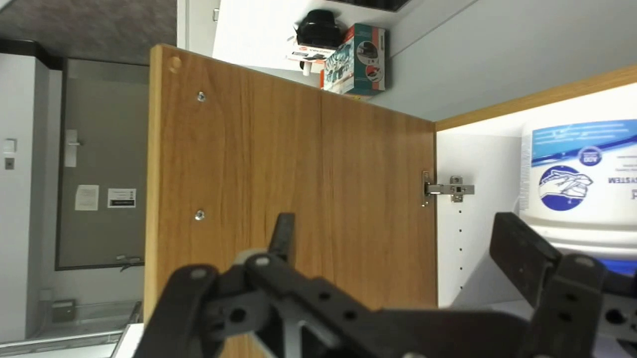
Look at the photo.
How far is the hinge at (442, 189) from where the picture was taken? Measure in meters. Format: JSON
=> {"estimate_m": 0.55}
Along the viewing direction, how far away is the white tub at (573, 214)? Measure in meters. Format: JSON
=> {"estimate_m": 0.41}
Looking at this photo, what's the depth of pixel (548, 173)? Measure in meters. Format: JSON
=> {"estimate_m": 0.43}
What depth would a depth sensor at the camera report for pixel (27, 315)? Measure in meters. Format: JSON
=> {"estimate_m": 3.52}
